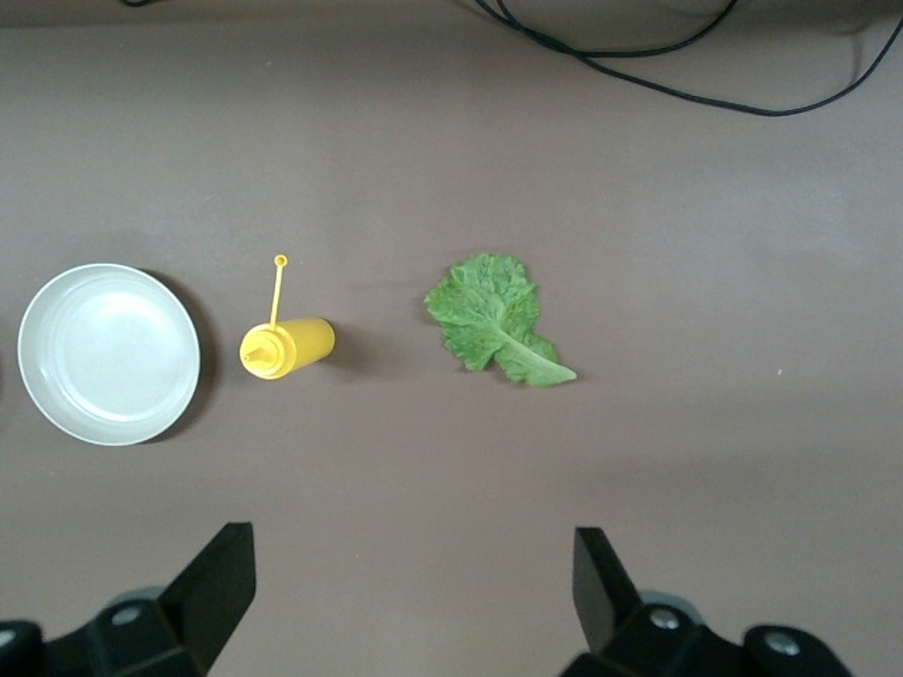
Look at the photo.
In a pixel editor, which arrow, left or right, would you hold to drag a marker placed on the green lettuce leaf over to the yellow squeeze bottle at pixel [277, 349]?
left
Counting items across the picture from one side, which side, left or right, should you count from for the green lettuce leaf to be counted after the yellow squeeze bottle at pixel [277, 349]?
left
